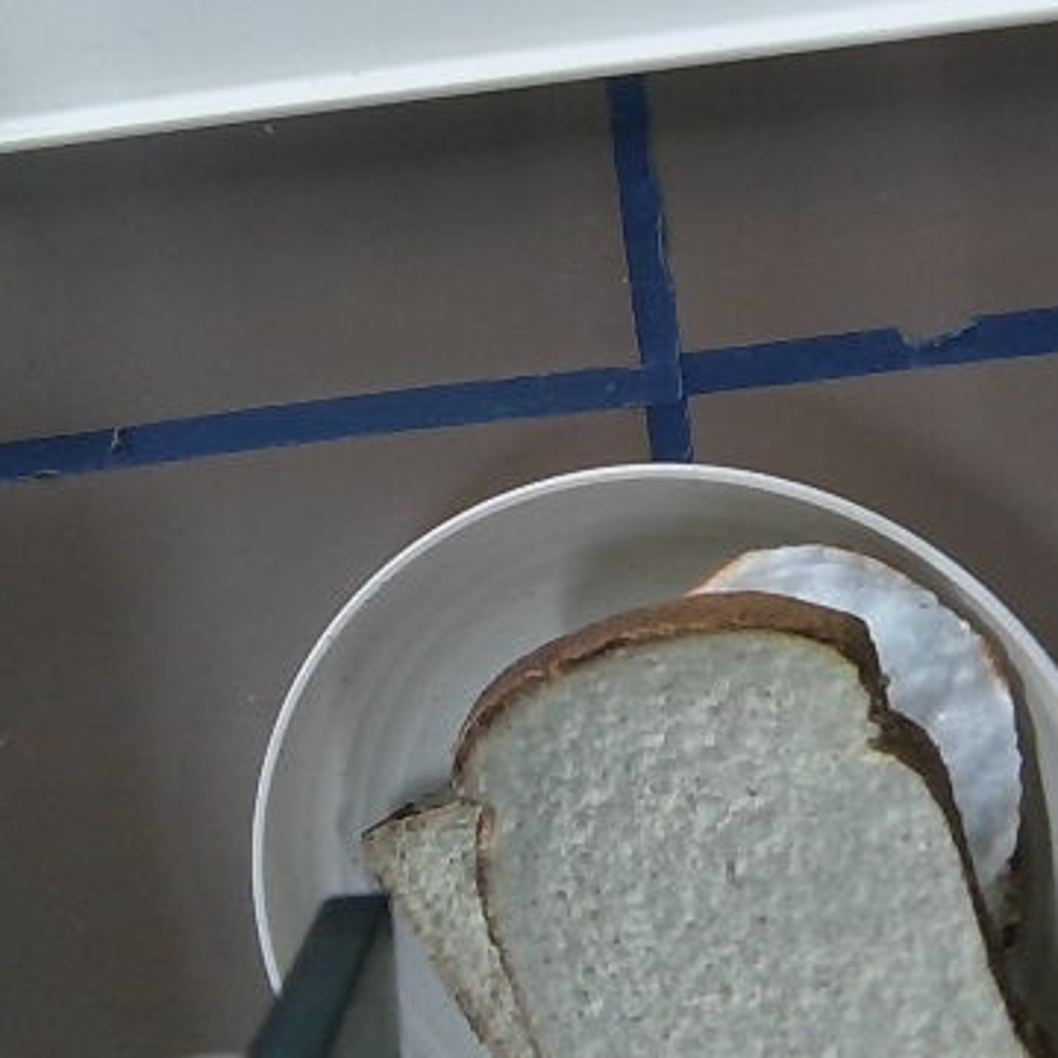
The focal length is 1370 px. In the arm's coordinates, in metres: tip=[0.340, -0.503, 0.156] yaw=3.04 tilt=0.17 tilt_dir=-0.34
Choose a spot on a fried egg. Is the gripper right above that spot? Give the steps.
Fried egg: pixel (927, 650)
Where the gripper would land: (793, 720)
Gap right in the image ≈ 0.025 m
Gap up in the image ≈ 0.008 m
Image right, in the arm's axes = (cos(yaw), sin(yaw)) = (cos(3.04), sin(3.04)) = (-0.995, 0.101)
Image up, in the arm's axes = (-sin(yaw), cos(yaw)) = (-0.101, -0.995)
Move = gap right * image right + gap up * image up = 0.025 * (-0.995, 0.101) + 0.008 * (-0.101, -0.995) = (-0.026, -0.005) m
Target = tip + move = (0.340, -0.503) + (-0.026, -0.005) = (0.314, -0.508) m
Length of the move = sqrt((-0.026)^2 + (-0.005)^2) = 0.026 m
Lined up (within 0.02 m)? 0.026 >= 0.02, so no
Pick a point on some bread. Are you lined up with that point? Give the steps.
Bread: pixel (736, 903)
Where the gripper would land: (793, 720)
Gap right in the image ≈ -0.012 m
Gap up in the image ≈ -0.039 m
Image right, in the arm's axes = (cos(yaw), sin(yaw)) = (cos(3.04), sin(3.04)) = (-0.995, 0.101)
Image up, in the arm's axes = (-sin(yaw), cos(yaw)) = (-0.101, -0.995)
Move = gap right * image right + gap up * image up = -0.012 * (-0.995, 0.101) + (-0.039) * (-0.101, -0.995) = (0.016, 0.038) m
Target = tip + move = (0.340, -0.503) + (0.016, 0.038) = (0.356, -0.465) m
Length of the move = sqrt(0.016^2 + 0.038^2) = 0.041 m
Lined up (within 0.02 m)? 0.041 >= 0.02, so no
